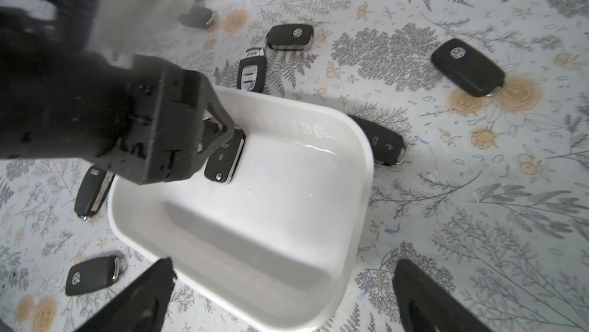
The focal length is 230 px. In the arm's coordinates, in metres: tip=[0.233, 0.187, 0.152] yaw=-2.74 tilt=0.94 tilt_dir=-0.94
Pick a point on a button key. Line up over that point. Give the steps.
Button key: at (222, 160)
Spot straight below the gripper: (327, 263)
Gap right in the picture ≈ -0.110 m
Gap up in the picture ≈ 0.100 m
Picture right, in the arm's axes = (cos(yaw), sin(yaw)) = (cos(-2.74), sin(-2.74)) = (-0.920, -0.391)
Picture up, in the arm's axes = (-sin(yaw), cos(yaw)) = (0.391, -0.920)
Move = gap right * picture right + gap up * picture up = -0.110 * (-0.920, -0.391) + 0.100 * (0.391, -0.920) = (0.140, -0.049) m
Target = tip + move = (0.233, 0.187) + (0.140, -0.049) = (0.373, 0.138) m
Length of the move = sqrt(0.140^2 + (-0.049)^2) = 0.148 m
Lined up to begin with (within 0.02 m)? 0.148 >= 0.02, so no
